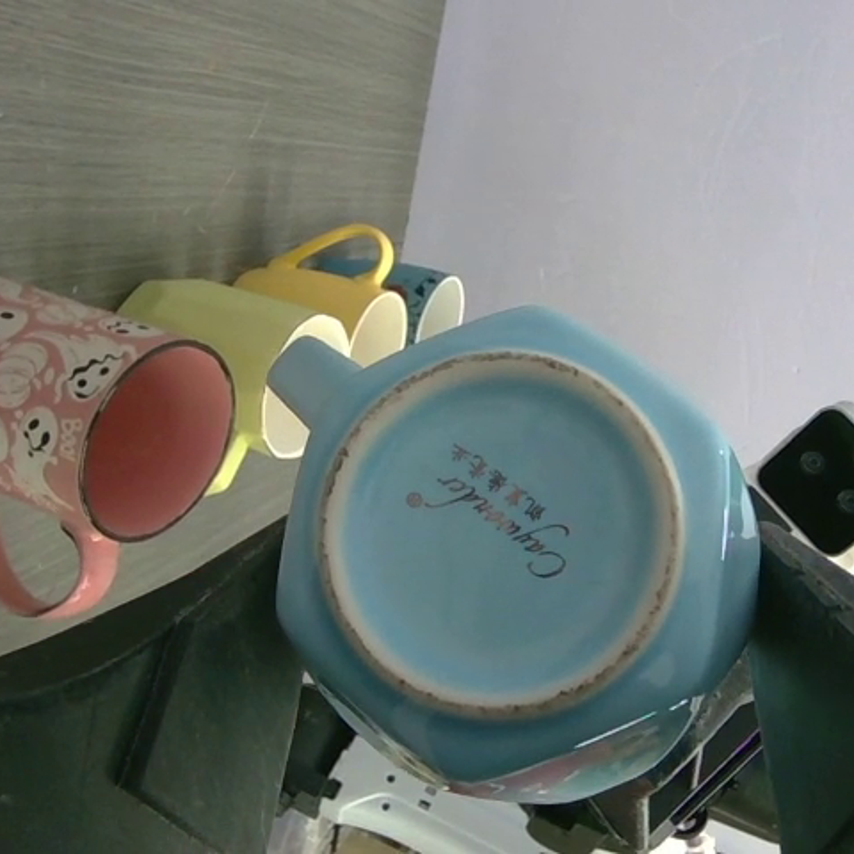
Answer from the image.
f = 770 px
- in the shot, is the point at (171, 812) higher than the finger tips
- No.
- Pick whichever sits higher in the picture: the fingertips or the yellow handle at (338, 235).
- In the picture, the yellow handle at (338, 235) appears higher than the fingertips.
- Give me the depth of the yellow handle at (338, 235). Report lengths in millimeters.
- Depth: 509 mm.
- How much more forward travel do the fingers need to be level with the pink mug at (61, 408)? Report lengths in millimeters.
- That'd be 103 mm.
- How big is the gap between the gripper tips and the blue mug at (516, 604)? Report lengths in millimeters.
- Estimated at 49 mm.
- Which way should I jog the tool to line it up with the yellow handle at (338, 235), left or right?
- It's left for the yellow handle at (338, 235).
